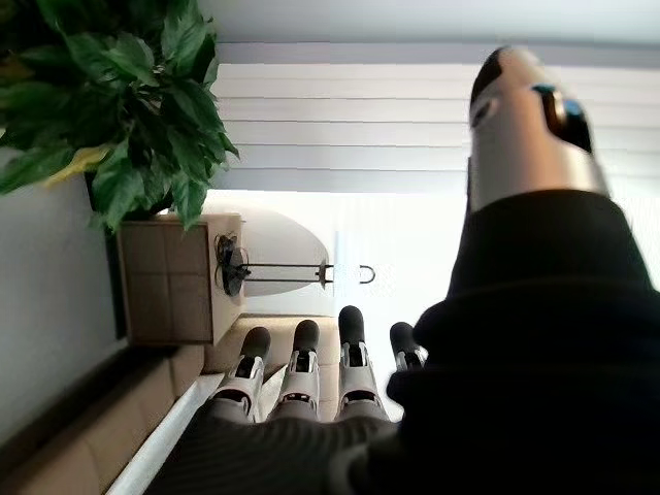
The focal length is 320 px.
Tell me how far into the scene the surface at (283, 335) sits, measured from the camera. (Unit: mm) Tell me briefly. In this image, the depth of the surface at (283, 335) is roughly 1325 millimetres.
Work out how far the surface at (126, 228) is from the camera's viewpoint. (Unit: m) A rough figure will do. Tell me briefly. From the lens, the surface at (126, 228) is about 1.02 metres away.
